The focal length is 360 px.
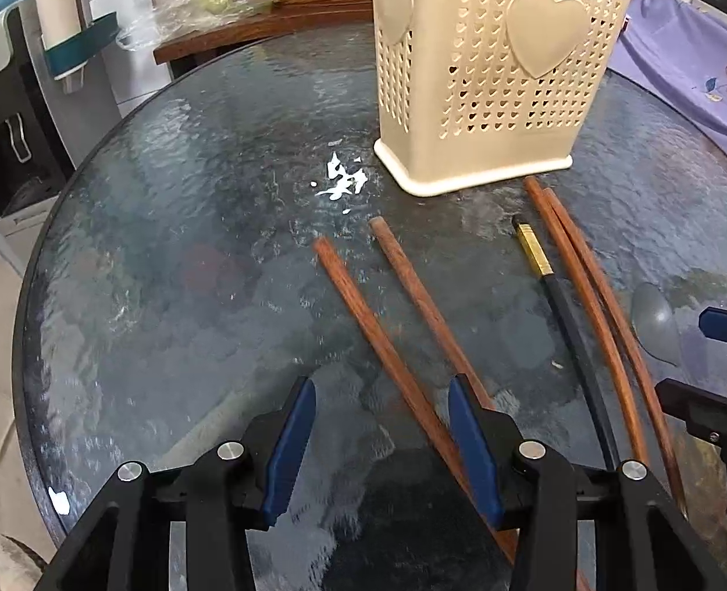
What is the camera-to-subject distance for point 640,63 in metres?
0.466

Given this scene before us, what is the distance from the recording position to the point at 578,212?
7.29 inches

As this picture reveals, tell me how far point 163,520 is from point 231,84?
0.378m

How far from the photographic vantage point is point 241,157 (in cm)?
22.2

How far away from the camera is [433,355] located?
139mm

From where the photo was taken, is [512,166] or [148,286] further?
[512,166]

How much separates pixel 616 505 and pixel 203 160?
0.918 feet

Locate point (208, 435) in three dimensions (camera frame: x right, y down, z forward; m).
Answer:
(-0.061, 0.054, 0.122)

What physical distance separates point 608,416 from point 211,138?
306 mm

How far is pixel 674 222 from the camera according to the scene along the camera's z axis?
18.4 cm

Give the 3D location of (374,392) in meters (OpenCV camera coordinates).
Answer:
(0.004, 0.036, 0.131)

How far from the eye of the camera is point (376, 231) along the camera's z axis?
0.169m

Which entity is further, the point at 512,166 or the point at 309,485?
the point at 512,166

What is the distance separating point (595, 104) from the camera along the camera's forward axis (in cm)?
28.6

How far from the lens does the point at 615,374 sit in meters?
0.122

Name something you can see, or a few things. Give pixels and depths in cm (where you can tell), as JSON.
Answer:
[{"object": "glass table", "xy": [181, 306]}, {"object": "cream utensil basket", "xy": [495, 50], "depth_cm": 12.4}]

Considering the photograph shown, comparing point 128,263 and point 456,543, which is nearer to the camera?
point 456,543

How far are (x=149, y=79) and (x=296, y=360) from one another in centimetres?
84.0
